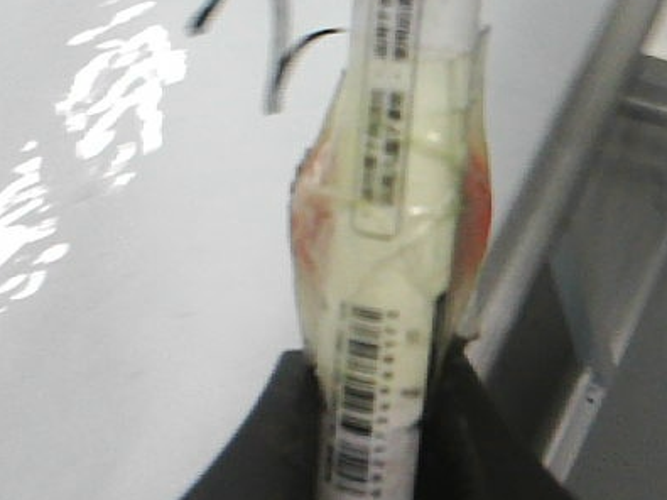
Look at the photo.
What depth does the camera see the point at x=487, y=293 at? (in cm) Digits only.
27.5
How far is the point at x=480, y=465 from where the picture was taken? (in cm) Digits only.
8.5
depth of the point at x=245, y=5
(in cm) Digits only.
23.5
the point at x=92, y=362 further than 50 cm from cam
no
